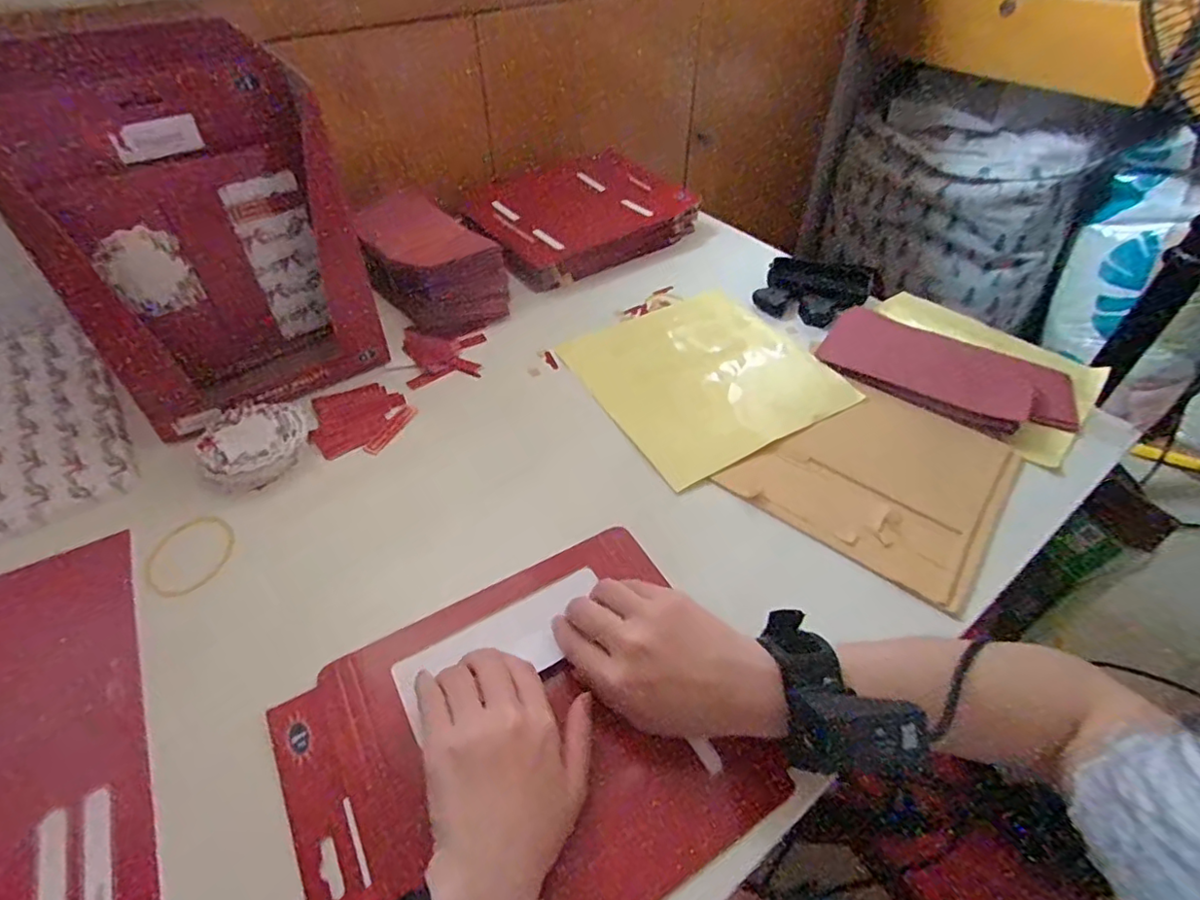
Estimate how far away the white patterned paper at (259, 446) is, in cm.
47.5
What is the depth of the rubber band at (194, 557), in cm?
41.9
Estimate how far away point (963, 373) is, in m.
0.561
